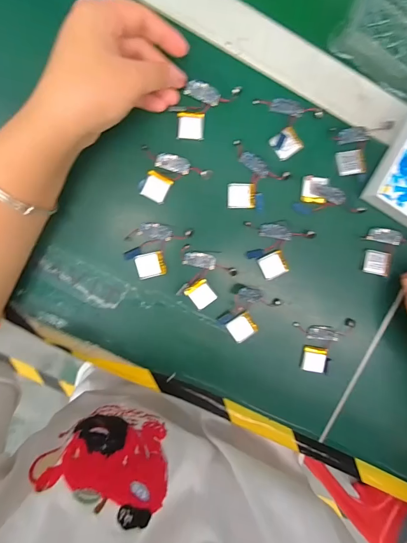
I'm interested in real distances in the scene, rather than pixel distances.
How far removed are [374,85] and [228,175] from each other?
15.6cm

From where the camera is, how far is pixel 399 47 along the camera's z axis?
0.287 meters

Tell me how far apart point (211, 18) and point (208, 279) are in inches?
9.03

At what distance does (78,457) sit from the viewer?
0.678 feet

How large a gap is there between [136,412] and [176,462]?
0.203 ft

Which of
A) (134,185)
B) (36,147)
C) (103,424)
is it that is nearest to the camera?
(36,147)

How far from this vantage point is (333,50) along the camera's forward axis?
286mm

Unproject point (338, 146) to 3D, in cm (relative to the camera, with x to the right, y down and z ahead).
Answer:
(12.4, -11.5, 29.3)

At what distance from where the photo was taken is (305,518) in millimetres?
239

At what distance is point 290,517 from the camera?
0.775ft

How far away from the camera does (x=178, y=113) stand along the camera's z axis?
0.916ft

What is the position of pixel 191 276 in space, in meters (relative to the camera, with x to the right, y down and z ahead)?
(-0.011, 0.004, 0.295)

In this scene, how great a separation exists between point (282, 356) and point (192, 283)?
0.378 feet

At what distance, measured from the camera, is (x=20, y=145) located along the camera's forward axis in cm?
21.0

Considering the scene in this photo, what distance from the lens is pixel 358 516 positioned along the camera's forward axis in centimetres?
74.9

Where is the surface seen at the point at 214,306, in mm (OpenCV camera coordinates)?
(11, 33, 300)

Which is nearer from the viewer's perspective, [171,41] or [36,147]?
[36,147]

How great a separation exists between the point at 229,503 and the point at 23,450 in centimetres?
16.4

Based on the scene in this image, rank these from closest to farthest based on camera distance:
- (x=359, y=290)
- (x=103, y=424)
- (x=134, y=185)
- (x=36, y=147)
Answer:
(x=36, y=147), (x=103, y=424), (x=134, y=185), (x=359, y=290)

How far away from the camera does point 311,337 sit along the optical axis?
309mm

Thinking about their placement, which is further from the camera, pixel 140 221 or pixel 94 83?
pixel 140 221

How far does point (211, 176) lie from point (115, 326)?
162 millimetres
